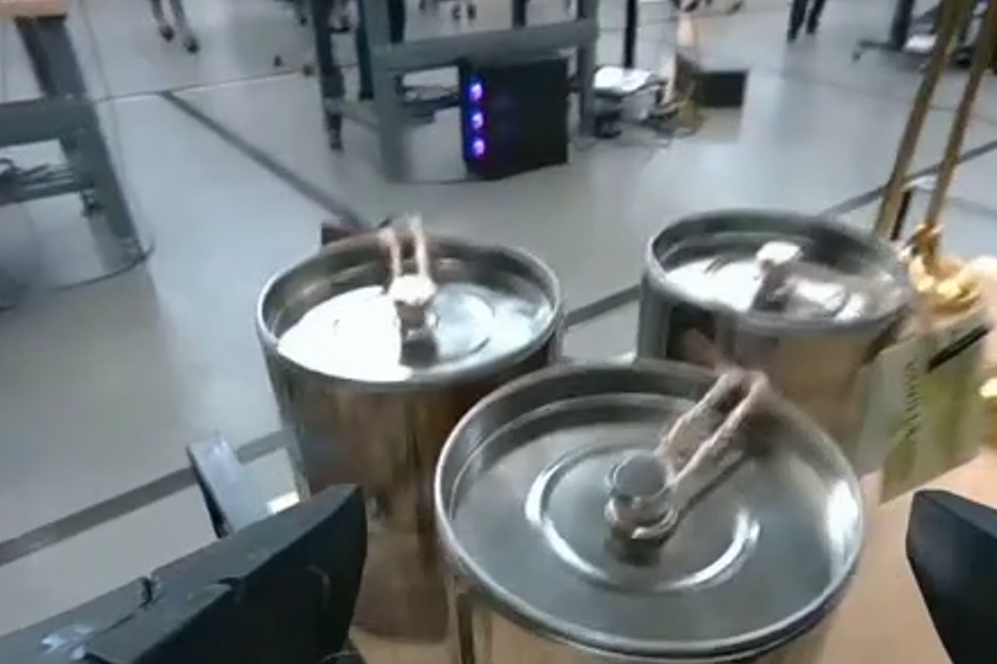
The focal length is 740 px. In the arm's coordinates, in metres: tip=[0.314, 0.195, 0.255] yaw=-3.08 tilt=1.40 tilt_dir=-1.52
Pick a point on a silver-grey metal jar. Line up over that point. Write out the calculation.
Silver-grey metal jar: pixel (637, 649)
Going straight down, the gripper lands at: (631, 609)
Error right in the picture ≈ 0.001 m
Error up in the picture ≈ -0.008 m
Picture right, in the arm's axes = (cos(yaw), sin(yaw)) = (cos(-3.08), sin(-3.08)) = (-0.998, -0.062)
Picture up, in the arm's axes = (-sin(yaw), cos(yaw)) = (0.062, -0.998)
Move = error right × picture right + error up × picture up = 0.001 × (-0.998, -0.062) + (-0.008) × (0.062, -0.998) = (-0.001, 0.008) m
Target = tip + move = (0.314, 0.195) + (-0.001, 0.008) = (0.313, 0.203) m
Distance to move = √((-0.001)² + 0.008²) = 0.008 m
Lined up already (within 0.02 m)? 0.008 < 0.02, so yes
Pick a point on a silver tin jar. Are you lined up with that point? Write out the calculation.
Silver tin jar: pixel (779, 290)
Going straight down, the gripper lands at: (631, 609)
Error right in the picture ≈ 0.047 m
Error up in the picture ≈ 0.108 m
Picture right, in the arm's axes = (cos(yaw), sin(yaw)) = (cos(-3.08), sin(-3.08)) = (-0.998, -0.062)
Picture up, in the arm's axes = (-sin(yaw), cos(yaw)) = (0.062, -0.998)
Move = error right × picture right + error up × picture up = 0.047 × (-0.998, -0.062) + 0.108 × (0.062, -0.998) = (-0.040, -0.111) m
Target = tip + move = (0.314, 0.195) + (-0.040, -0.111) = (0.274, 0.084) m
Distance to move = √((-0.040)² + (-0.111)²) = 0.118 m
Lined up (within 0.02 m)? 0.118 ≥ 0.02, so no
